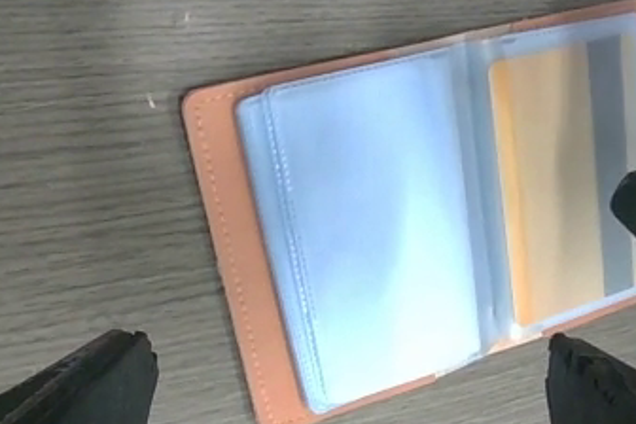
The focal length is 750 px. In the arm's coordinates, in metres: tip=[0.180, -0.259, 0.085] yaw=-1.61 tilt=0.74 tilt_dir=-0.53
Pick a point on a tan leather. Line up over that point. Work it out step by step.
Tan leather: pixel (207, 110)
Spot straight below the gripper: (254, 280)
Gap right in the image ≈ -0.011 m
Gap up in the image ≈ 0.047 m
Image right, in the arm's axes = (cos(yaw), sin(yaw)) = (cos(-1.61), sin(-1.61)) = (-0.039, -0.999)
Image up, in the arm's axes = (-sin(yaw), cos(yaw)) = (0.999, -0.039)
Move = gap right · image right + gap up · image up = -0.011 · (-0.039, -0.999) + 0.047 · (0.999, -0.039) = (0.047, 0.009) m
Goal = tip + move = (0.180, -0.259) + (0.047, 0.009) = (0.227, -0.250) m
Distance to move = √(0.047² + 0.009²) = 0.048 m
Lined up already (within 0.02 m)? 0.048 ≥ 0.02, so no
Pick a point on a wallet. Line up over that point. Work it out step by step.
Wallet: pixel (413, 224)
Spot straight below the gripper: (254, 280)
Gap right in the image ≈ 0.047 m
Gap up in the image ≈ 0.013 m
Image right, in the arm's axes = (cos(yaw), sin(yaw)) = (cos(-1.61), sin(-1.61)) = (-0.039, -0.999)
Image up, in the arm's axes = (-sin(yaw), cos(yaw)) = (0.999, -0.039)
Move = gap right · image right + gap up · image up = 0.047 · (-0.039, -0.999) + 0.013 · (0.999, -0.039) = (0.011, -0.047) m
Goal = tip + move = (0.180, -0.259) + (0.011, -0.047) = (0.191, -0.306) m
Distance to move = √(0.011² + (-0.047)²) = 0.048 m
Lined up already (within 0.02 m)? 0.048 ≥ 0.02, so no
